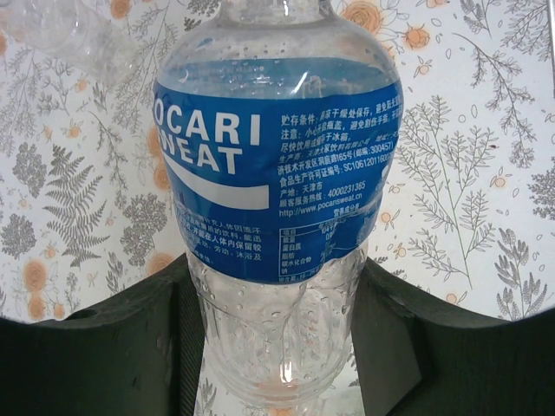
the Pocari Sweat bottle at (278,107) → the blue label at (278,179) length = 1.4 cm
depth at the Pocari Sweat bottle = 6.2 cm
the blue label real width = 5.2 cm
